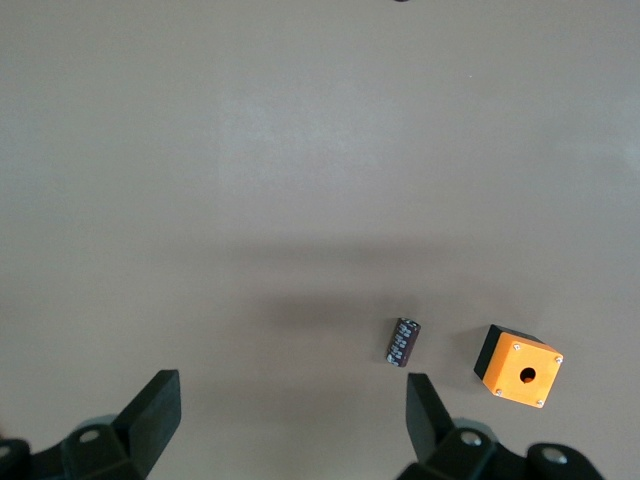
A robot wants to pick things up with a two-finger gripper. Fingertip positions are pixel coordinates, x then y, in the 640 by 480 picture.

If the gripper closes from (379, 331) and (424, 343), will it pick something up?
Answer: Yes

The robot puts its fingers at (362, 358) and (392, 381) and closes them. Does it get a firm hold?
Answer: No

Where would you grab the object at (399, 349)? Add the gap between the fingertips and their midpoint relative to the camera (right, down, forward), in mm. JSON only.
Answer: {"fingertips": [[385, 334], [417, 344]], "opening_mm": 48, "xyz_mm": [111, 138, 545]}

